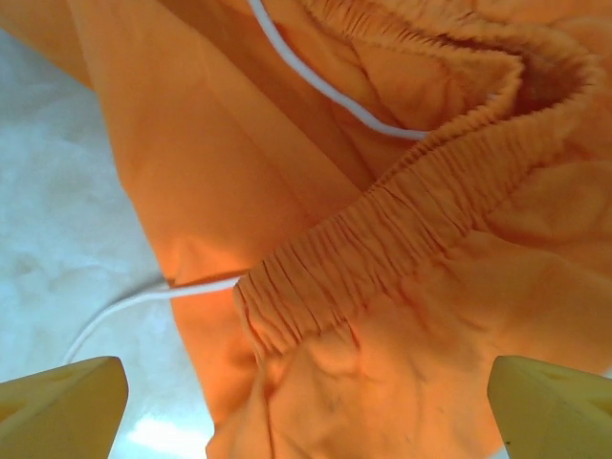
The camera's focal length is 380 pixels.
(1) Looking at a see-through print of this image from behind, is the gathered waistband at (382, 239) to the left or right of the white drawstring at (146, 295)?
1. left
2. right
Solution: 1
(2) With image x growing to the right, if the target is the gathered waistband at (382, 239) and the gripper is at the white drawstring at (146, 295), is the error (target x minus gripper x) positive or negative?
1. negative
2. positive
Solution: 2
